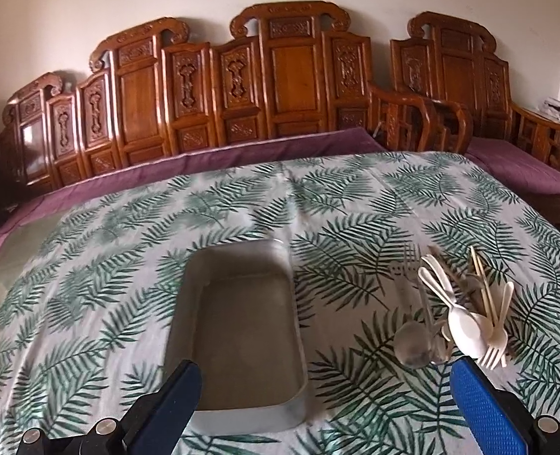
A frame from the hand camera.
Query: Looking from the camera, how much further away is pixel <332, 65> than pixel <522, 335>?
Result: 965 mm.
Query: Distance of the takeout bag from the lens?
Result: I can't see the takeout bag here.
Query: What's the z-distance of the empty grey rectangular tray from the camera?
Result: 314 mm.
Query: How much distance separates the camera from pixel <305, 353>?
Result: 285 mm.
